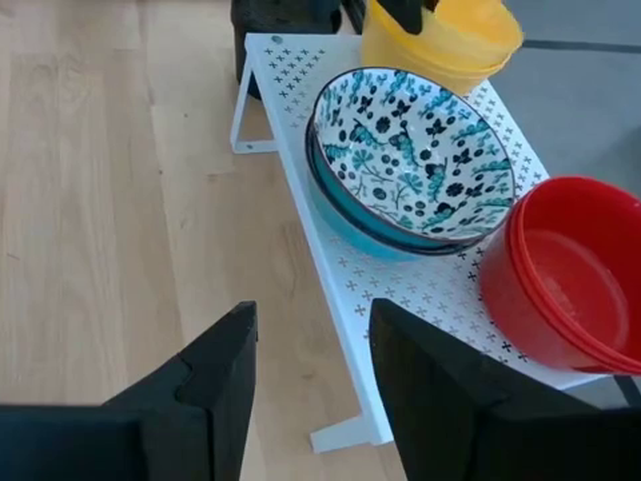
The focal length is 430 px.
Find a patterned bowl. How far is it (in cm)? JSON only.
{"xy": [415, 173], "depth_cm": 28.7}
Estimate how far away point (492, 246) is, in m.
0.269
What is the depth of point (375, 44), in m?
0.332
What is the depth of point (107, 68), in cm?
48.7
